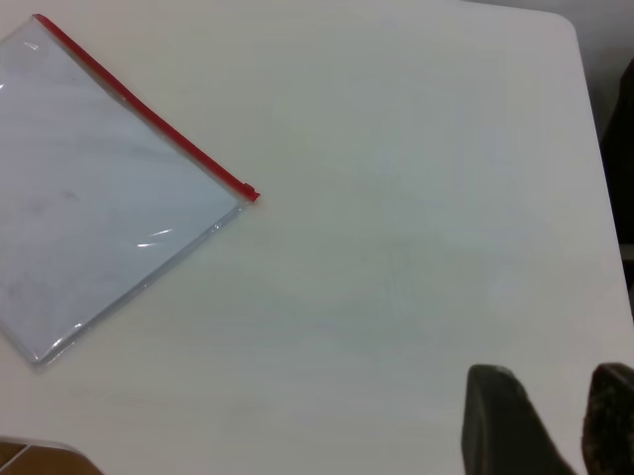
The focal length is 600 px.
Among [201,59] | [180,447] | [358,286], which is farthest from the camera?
[201,59]

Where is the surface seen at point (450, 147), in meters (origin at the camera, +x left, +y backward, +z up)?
(-0.141, -0.614, 0.096)

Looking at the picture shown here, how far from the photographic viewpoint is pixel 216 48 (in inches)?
26.19

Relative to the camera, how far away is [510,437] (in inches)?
3.76

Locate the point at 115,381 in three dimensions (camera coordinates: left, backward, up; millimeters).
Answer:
(151, -468, -107)

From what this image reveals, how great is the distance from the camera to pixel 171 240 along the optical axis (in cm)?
53.6

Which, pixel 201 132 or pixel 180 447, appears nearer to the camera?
pixel 180 447

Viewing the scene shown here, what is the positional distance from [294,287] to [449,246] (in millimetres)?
148

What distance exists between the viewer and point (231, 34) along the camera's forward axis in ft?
2.228

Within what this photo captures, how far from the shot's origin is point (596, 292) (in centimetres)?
53.8

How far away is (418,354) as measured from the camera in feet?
1.625

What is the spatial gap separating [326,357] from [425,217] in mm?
171

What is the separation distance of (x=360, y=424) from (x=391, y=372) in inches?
1.95

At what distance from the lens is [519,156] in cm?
61.4

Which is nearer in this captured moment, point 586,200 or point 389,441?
point 389,441

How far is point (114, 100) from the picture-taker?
0.616 m

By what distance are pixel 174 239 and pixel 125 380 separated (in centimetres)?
13.0

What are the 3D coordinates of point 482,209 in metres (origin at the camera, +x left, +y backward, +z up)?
(-0.163, -0.577, 0.032)

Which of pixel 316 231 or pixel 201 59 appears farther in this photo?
pixel 201 59

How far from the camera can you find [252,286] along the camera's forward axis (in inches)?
20.40

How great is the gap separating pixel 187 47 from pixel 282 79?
4.45 inches

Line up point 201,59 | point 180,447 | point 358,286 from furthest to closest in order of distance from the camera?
point 201,59 → point 358,286 → point 180,447

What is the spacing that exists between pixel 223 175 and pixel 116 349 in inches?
7.49
